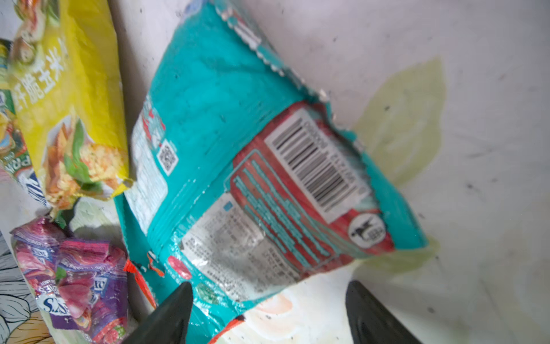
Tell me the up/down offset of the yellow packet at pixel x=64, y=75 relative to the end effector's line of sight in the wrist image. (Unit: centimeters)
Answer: Up: 8.8 cm
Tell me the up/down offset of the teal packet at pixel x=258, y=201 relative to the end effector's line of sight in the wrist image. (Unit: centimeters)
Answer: Up: 4.8 cm
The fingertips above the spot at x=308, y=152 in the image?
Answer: No
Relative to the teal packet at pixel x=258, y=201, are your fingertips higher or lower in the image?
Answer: Lower
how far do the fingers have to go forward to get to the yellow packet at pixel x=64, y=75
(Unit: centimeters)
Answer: 6.8 cm
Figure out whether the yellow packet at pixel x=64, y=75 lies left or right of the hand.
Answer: Left
